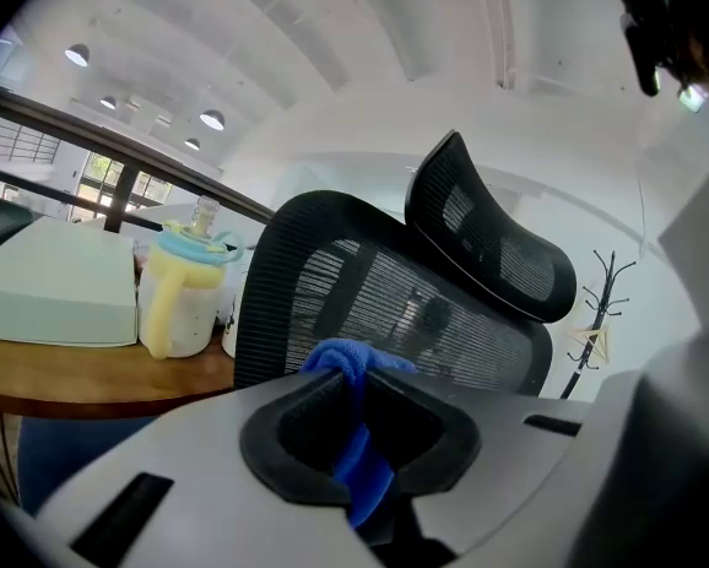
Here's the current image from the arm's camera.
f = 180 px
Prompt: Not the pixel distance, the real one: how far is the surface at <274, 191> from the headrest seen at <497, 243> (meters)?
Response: 3.60 metres.

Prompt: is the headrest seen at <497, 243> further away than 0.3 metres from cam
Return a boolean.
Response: False

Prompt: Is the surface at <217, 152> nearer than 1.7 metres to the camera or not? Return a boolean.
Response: False

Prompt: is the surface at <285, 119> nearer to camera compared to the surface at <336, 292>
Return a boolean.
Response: False

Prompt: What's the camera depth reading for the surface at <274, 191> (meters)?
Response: 2.98 metres.

